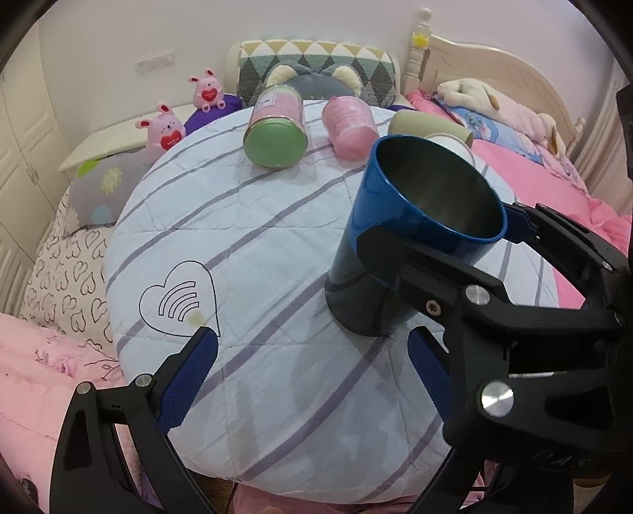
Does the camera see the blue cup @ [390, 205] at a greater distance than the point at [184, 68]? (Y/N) N
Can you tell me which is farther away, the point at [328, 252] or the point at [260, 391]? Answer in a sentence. Of the point at [328, 252] and the point at [260, 391], the camera is farther from the point at [328, 252].
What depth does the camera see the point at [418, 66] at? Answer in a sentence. In camera coordinates, the point at [418, 66] has a depth of 81.3cm.
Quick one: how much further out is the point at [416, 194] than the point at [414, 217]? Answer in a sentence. The point at [416, 194] sits deeper in the scene than the point at [414, 217], by 4.5cm.
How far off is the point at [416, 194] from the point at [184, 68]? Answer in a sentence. The point at [184, 68] and the point at [416, 194] sit about 133.2cm from each other.
